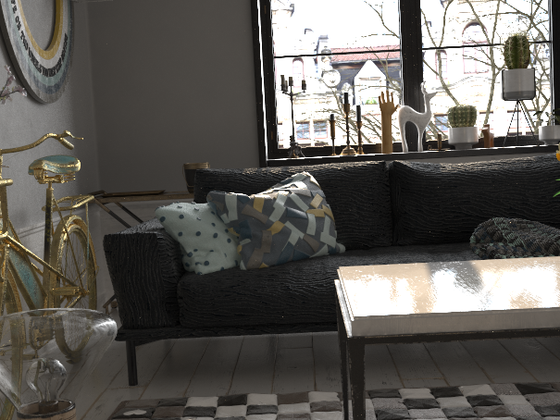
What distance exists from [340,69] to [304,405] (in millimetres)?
33248

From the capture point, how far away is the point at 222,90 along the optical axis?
4654mm

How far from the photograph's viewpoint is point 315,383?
3.07 m

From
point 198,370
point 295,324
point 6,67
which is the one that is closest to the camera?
point 6,67

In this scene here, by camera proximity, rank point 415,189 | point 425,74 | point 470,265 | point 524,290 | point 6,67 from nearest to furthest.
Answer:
point 524,290
point 470,265
point 6,67
point 415,189
point 425,74

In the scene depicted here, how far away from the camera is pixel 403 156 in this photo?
15.3 ft

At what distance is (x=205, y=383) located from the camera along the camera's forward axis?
3081mm

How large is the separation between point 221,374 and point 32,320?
1.09 meters

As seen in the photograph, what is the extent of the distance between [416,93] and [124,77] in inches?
66.8

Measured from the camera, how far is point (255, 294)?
9.93 feet

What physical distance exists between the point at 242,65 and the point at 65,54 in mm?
1034

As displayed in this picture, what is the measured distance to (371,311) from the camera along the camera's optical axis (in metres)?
1.80

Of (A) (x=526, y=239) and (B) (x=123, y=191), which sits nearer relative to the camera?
(A) (x=526, y=239)

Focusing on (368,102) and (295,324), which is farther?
(368,102)

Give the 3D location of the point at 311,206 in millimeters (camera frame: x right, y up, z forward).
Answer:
(130, 13, 3384)

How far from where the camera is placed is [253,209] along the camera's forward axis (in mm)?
3234

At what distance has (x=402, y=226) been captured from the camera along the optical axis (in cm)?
362

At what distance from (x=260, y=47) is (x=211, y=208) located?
159 centimetres

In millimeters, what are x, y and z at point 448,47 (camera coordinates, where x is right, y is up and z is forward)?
(990, 955, 4820)

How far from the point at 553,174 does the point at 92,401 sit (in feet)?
6.98

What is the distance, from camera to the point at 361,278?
222cm

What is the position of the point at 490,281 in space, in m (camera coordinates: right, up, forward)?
(0.53, -0.18, 2.08)

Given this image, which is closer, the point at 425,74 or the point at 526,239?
the point at 526,239
